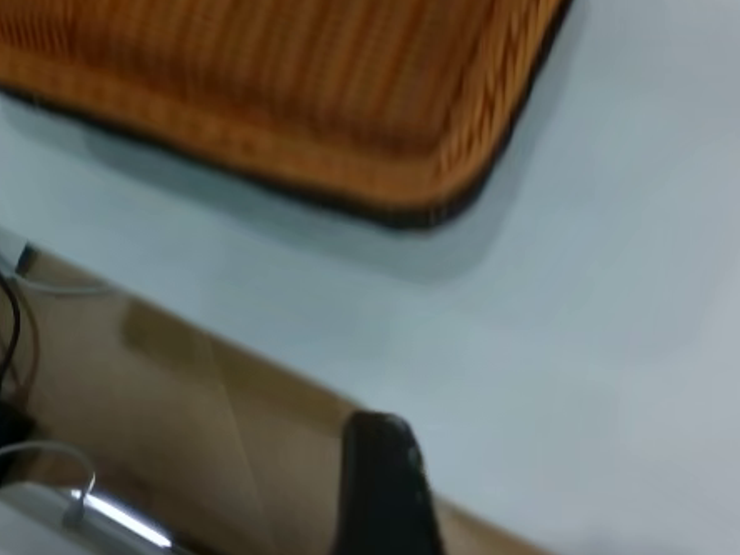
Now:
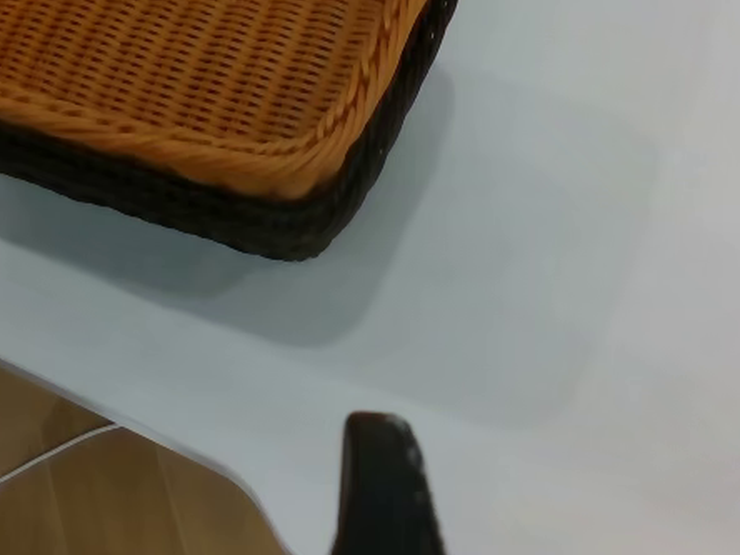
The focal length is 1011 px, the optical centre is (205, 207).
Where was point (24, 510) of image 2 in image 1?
hidden
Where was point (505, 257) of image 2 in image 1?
[634, 195]
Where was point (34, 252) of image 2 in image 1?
[163, 196]
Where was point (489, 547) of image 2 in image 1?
[606, 487]
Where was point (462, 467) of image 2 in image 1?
[583, 411]
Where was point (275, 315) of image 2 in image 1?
[400, 260]
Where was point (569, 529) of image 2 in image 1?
[684, 471]
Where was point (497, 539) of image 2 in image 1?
[614, 479]
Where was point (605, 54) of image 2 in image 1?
out of view
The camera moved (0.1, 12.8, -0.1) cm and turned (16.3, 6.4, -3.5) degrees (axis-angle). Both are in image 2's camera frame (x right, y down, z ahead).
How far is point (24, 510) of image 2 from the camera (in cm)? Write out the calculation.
Match in image 1: hidden, so can't triangulate
Depth ≈ 131.0 cm
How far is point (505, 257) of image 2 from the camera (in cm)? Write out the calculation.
Match in image 1: (634, 195)
Lens distortion: small
With the camera's turn undone = (634, 195) rotated by (-16.3, -6.4, 3.5) degrees = (511, 508)
Shift in y = 508 - 257 = 251 px
Pixels from centre = 508 - 207 = 301 px
Depth = (focal length × move down - pixels from centre × move ahead) / shift = (1011 × 12.8 - 301 × (-0.1)) / 251 = (12940.8 - (-30.1)) / 251 = 12970.9 / 251 = 51.7 cm
